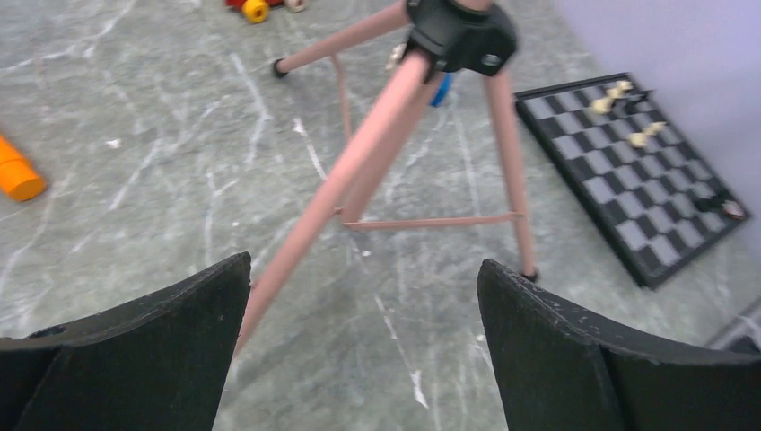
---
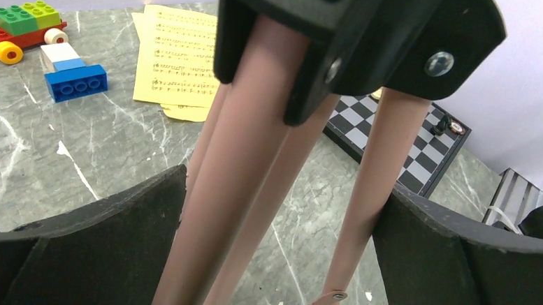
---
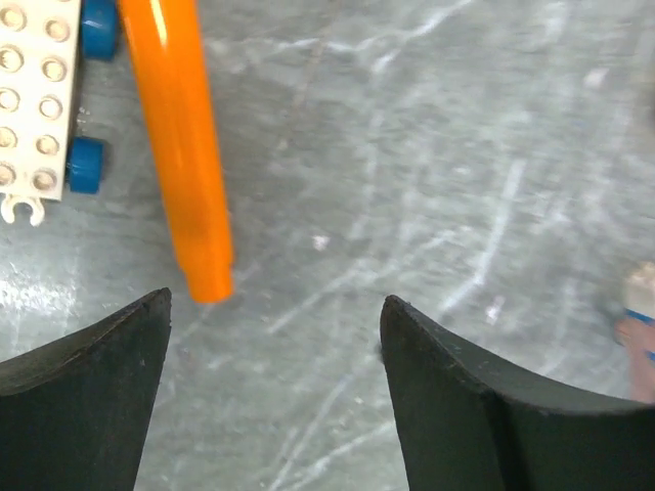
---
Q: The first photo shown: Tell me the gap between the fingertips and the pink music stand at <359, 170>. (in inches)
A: 2.3 in
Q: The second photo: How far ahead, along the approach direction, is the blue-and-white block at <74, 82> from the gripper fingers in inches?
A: 8.4 in
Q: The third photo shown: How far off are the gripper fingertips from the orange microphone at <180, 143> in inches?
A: 4.0 in
